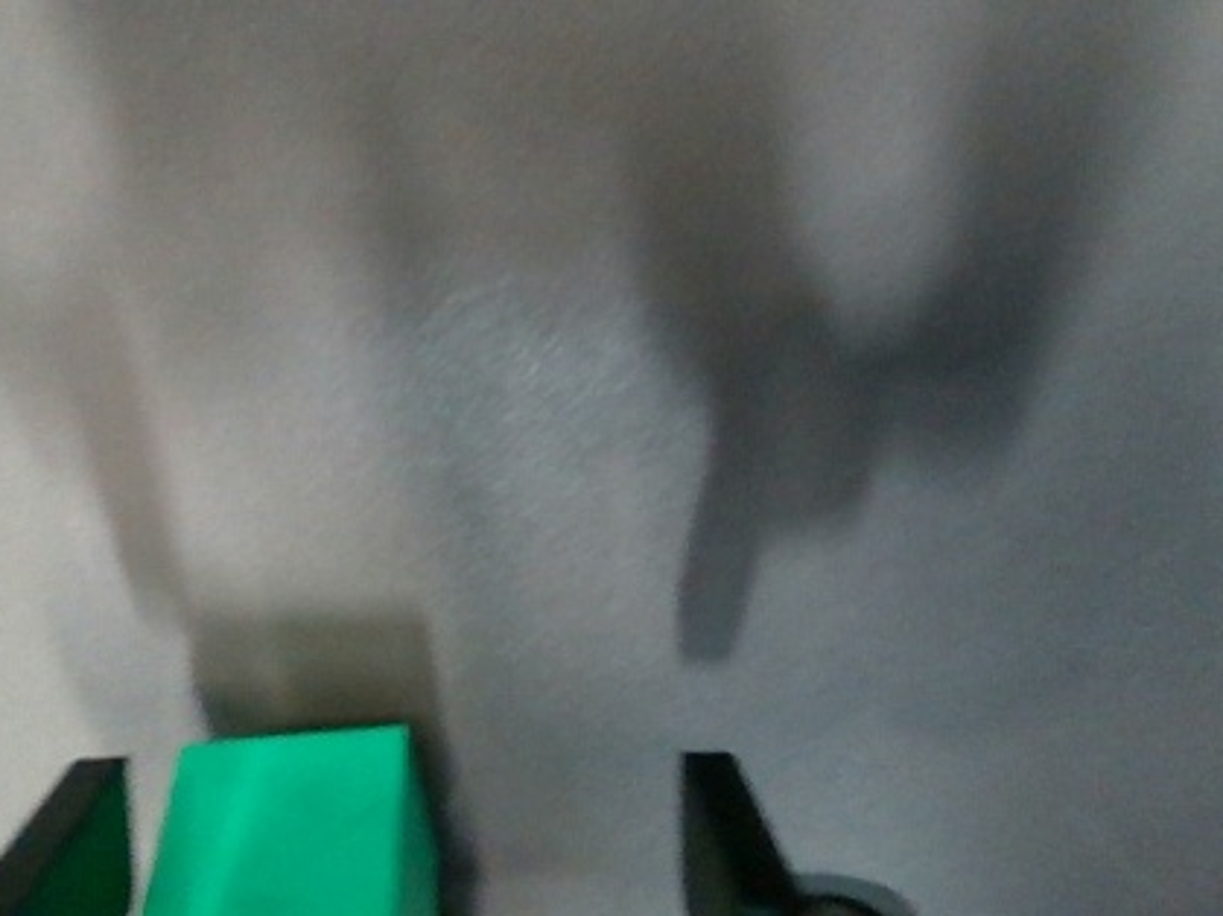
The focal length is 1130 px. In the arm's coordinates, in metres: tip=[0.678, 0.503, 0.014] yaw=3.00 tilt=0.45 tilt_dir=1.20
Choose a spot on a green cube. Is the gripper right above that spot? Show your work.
Green cube: pixel (284, 899)
Where the gripper would land: (405, 788)
Offset right in the image ≈ -0.013 m
Offset up in the image ≈ 0.001 m
Image right, in the arm's axes = (cos(yaw), sin(yaw)) = (cos(3.00), sin(3.00)) = (-0.990, 0.141)
Image up, in the arm's axes = (-sin(yaw), cos(yaw)) = (-0.141, -0.990)
Move = offset right × image right + offset up × image up = -0.013 × (-0.990, 0.141) + 0.001 × (-0.141, -0.990) = (0.013, -0.003) m
Target = tip + move = (0.678, 0.503) + (0.013, -0.003) = (0.691, 0.500) m
Distance to move = √(0.013² + (-0.003)²) = 0.013 m
Lined up (within 0.02 m)? 0.013 < 0.02, so yes
